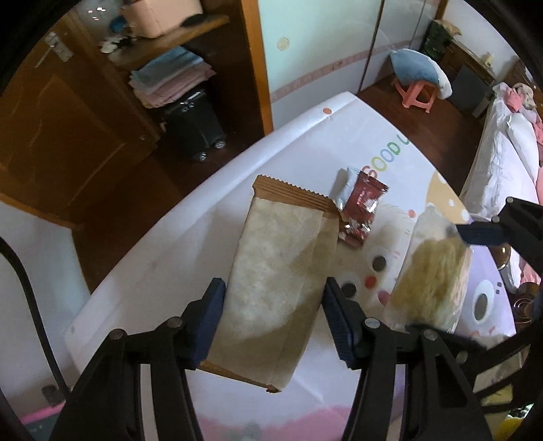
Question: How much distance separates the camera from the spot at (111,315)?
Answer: 205 mm

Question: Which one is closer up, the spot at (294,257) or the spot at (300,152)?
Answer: the spot at (294,257)

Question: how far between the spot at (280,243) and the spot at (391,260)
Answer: 150 mm

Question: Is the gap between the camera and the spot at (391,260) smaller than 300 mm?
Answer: yes

